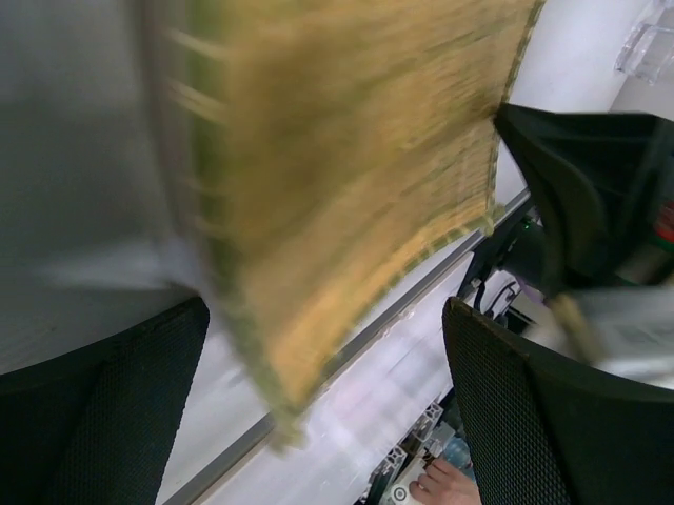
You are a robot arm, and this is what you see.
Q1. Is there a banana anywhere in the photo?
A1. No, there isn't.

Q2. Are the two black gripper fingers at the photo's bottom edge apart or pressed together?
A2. The two black gripper fingers are apart.

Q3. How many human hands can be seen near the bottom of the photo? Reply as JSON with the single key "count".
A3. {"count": 1}

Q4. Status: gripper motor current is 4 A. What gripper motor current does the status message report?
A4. 4 A

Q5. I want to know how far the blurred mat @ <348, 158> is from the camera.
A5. The depth is 160 mm.

